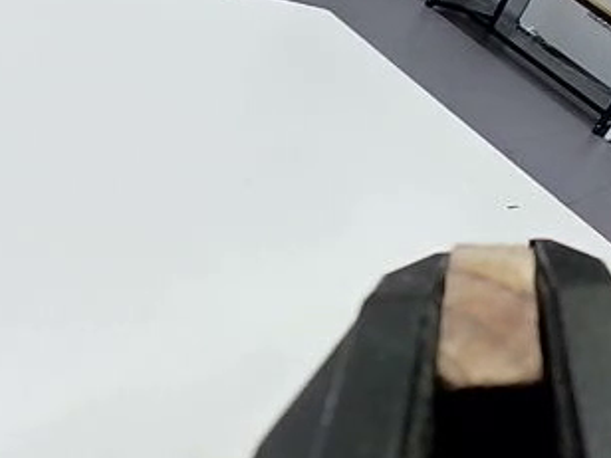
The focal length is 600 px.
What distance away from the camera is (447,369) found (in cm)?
6.6

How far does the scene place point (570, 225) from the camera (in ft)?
1.745

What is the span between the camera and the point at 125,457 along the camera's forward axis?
208mm

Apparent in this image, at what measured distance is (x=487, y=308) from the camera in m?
0.072

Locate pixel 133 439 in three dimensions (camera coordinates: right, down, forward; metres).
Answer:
(-0.053, 0.068, 0.214)

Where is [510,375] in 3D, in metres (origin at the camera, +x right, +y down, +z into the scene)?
(0.023, 0.017, 0.064)

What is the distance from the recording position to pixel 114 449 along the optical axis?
0.686 feet

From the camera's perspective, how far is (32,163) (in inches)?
12.44

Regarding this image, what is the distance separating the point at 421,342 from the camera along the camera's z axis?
6.7cm

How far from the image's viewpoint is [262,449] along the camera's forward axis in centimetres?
6.3

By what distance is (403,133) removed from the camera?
21.22 inches
